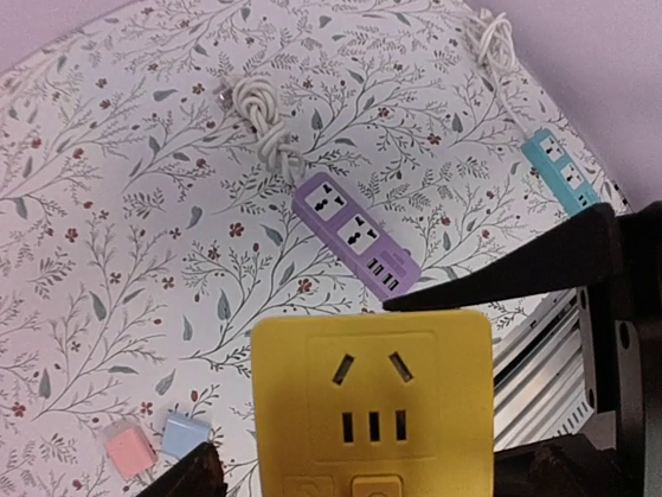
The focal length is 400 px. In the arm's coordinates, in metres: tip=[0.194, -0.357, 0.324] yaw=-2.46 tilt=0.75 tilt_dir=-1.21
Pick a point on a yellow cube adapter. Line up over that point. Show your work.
Yellow cube adapter: at (374, 402)
Going straight down, the gripper lands at: (376, 472)
Error right in the image ≈ -0.001 m
Error up in the image ≈ 0.019 m
Image right, in the arm's axes = (cos(yaw), sin(yaw)) = (cos(-2.46), sin(-2.46)) = (-0.777, -0.630)
Image up, in the arm's axes = (-sin(yaw), cos(yaw)) = (0.630, -0.777)
Move = error right · image right + error up · image up = -0.001 · (-0.777, -0.630) + 0.019 · (0.630, -0.777) = (0.013, -0.014) m
Goal = tip + move = (0.194, -0.357) + (0.013, -0.014) = (0.207, -0.371) m
Distance to move = √(0.013² + (-0.014)²) = 0.019 m
Lined up before the move (within 0.02 m)? 0.019 < 0.02, so yes
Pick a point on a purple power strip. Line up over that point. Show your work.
Purple power strip: at (387, 269)
Going straight down, the gripper lands at: (376, 472)
Error right in the image ≈ 0.096 m
Error up in the image ≈ 0.132 m
Image right, in the arm's axes = (cos(yaw), sin(yaw)) = (cos(-2.46), sin(-2.46)) = (-0.777, -0.630)
Image up, in the arm's axes = (-sin(yaw), cos(yaw)) = (0.630, -0.777)
Move = error right · image right + error up · image up = 0.096 · (-0.777, -0.630) + 0.132 · (0.630, -0.777) = (0.009, -0.163) m
Goal = tip + move = (0.194, -0.357) + (0.009, -0.163) = (0.203, -0.520) m
Distance to move = √(0.009² + (-0.163)²) = 0.163 m
Lined up before the move (within 0.02 m)? 0.163 ≥ 0.02, so no
